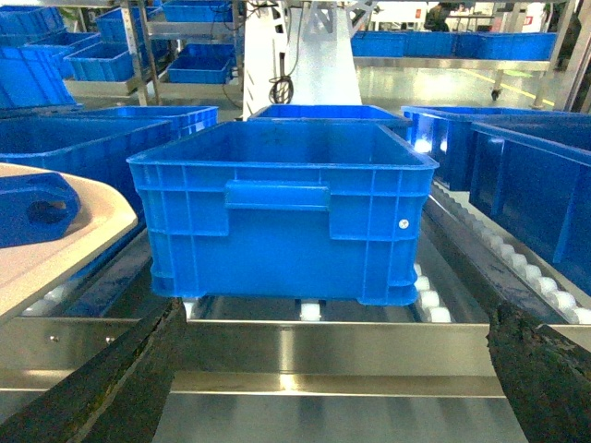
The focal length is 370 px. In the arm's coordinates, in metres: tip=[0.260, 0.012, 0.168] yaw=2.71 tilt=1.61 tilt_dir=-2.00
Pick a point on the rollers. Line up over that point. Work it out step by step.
Rollers: pixel (430, 300)
Spot straight below the gripper: (324, 440)
Error right in the picture ≈ 0.138 m
Error up in the picture ≈ 0.260 m
Picture right, in the arm's axes = (cos(yaw), sin(yaw)) = (cos(2.71), sin(2.71)) = (-0.908, 0.418)
Picture up, in the arm's axes = (-sin(yaw), cos(yaw)) = (-0.418, -0.908)
Move = error right * picture right + error up * picture up = 0.138 * (-0.908, 0.418) + 0.260 * (-0.418, -0.908) = (-0.234, -0.178) m
Goal = tip + move = (0.260, 0.012) + (-0.234, -0.178) = (0.026, -0.166) m
Distance to move = sqrt((-0.234)^2 + (-0.178)^2) = 0.294 m
Lined up already (within 0.02 m)? 0.294 >= 0.02, so no
